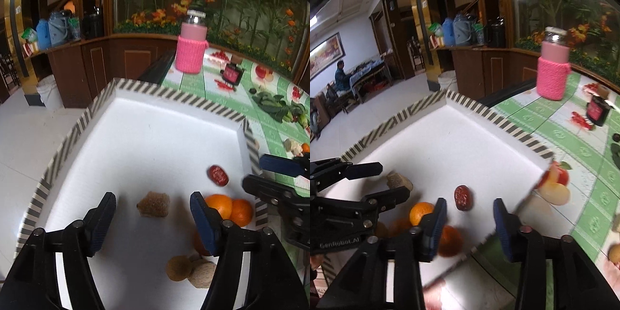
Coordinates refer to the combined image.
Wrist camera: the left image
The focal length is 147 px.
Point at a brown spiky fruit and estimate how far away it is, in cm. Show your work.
Location: (154, 204)
Edges: (151, 217), (155, 191)
Apparent span = sqrt((155 - 151)^2 + (217 - 191)^2) = 26 px
Real span ≈ 2.4 cm
Depth = focal length * real span / apparent span = 147 * 2.4 / 26 = 13.6 cm
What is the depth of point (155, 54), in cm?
100.6
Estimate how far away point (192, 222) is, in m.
0.137
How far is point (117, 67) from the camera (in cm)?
114.8
